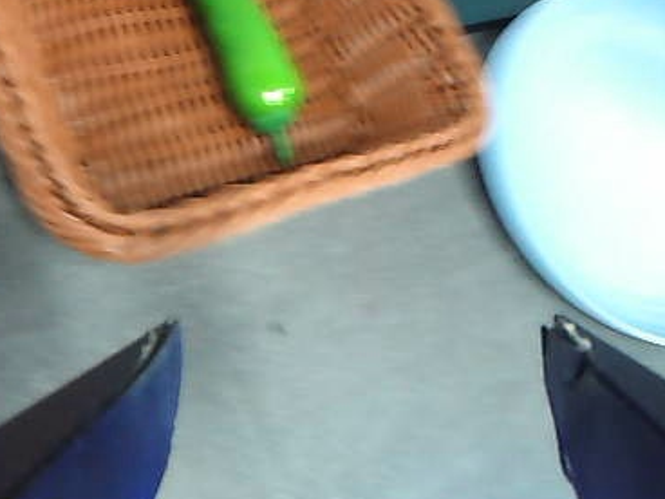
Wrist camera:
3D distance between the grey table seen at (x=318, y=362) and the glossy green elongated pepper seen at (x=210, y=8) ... 15.8 centimeters
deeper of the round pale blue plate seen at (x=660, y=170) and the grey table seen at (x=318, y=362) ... the round pale blue plate
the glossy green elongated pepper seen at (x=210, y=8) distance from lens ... 34.8 centimeters
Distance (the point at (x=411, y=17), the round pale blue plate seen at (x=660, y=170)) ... 18.0 centimeters
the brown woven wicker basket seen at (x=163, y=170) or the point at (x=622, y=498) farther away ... the brown woven wicker basket seen at (x=163, y=170)
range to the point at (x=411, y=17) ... 36.6 centimeters
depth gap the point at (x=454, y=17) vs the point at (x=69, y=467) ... 34.7 centimeters
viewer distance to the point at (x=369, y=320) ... 35.9 centimeters
